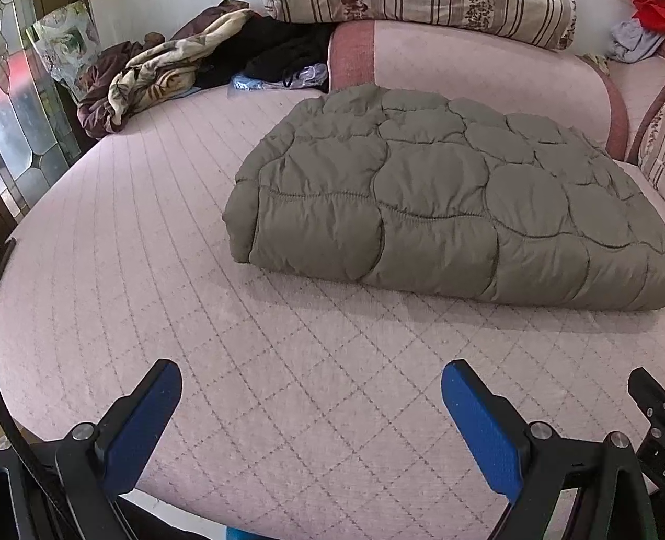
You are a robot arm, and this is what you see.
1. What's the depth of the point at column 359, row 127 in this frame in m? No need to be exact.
0.31
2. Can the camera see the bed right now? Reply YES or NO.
YES.
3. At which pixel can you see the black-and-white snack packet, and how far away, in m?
Not in this picture.
